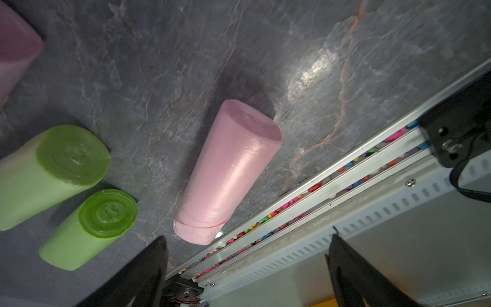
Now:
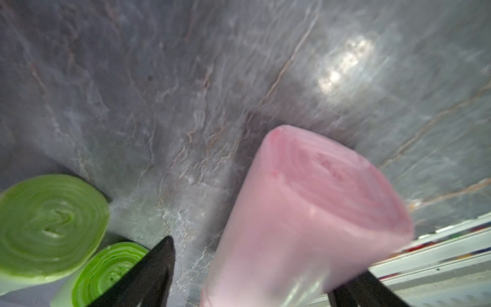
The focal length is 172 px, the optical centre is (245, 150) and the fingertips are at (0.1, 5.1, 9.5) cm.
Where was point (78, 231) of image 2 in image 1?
[91, 164]
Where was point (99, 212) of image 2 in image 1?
[103, 156]
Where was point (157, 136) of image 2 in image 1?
[151, 102]
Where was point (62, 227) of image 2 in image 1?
[81, 158]
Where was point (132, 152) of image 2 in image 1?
[133, 112]
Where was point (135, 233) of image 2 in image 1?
[124, 181]
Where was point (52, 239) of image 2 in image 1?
[76, 164]
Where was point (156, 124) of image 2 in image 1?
[151, 94]
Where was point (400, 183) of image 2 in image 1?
[290, 137]
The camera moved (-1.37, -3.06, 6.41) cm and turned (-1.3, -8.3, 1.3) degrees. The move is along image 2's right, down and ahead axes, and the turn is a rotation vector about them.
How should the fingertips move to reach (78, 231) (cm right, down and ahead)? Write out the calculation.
Same point in image 1: (91, 164)
Lens distortion: small
With the camera's turn undone = (91, 164) rotated by (1.3, 8.3, -1.3) degrees = (131, 162)
Disparity in y = 162 - 231 = -69 px
Pixels from centre = 162 - 150 = 12 px
Depth = (focal length × move down - pixels from centre × move ahead) / disparity = (172 × (-3.06) - 12 × 6.41) / (-69) = (-526.32 - 76.92) / (-69) = -603.24 / (-69) = 8.7 cm
Right of the camera ≈ -8.5 cm
Down from the camera ≈ 3.9 cm
Offset = (right, down, depth) - fingertips = (-8.5, 3.9, 8.7) - (0.1, 5.1, 9.5) = (-8.6, -1.2, -0.8) cm
If I closed now, would that point be between the fingertips? no
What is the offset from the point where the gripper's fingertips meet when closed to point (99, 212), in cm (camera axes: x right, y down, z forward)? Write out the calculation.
Same point in image 1: (103, 156)
Lens distortion: small, but non-square pixels can throw off triangulation
Depth by eye ≈ 10.4 cm
Right of the camera ≈ -8.9 cm
Down from the camera ≈ 3.6 cm
Offset = (right, down, depth) - fingertips = (-8.9, 3.6, 10.4) - (0.1, 5.1, 9.5) = (-9.0, -1.5, 0.9) cm
If I closed now, would that point be between the fingertips? no
